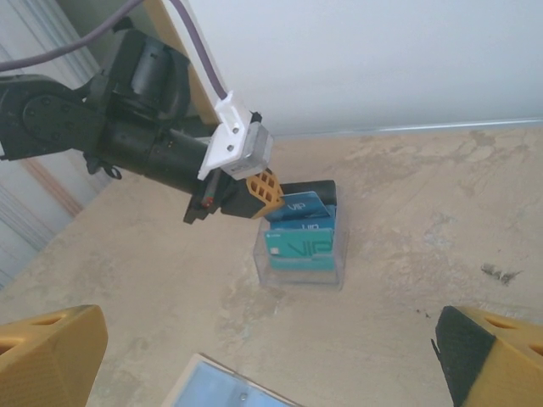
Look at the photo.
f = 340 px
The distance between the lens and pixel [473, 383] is 0.08 m.
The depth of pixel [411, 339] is 0.33 m.
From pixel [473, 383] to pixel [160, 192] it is 0.69 m.
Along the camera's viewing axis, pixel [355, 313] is 0.37 m out.
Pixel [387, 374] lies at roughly 0.31 m from the camera.
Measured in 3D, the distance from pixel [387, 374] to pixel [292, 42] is 0.58 m.
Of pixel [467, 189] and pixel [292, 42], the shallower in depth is pixel [467, 189].
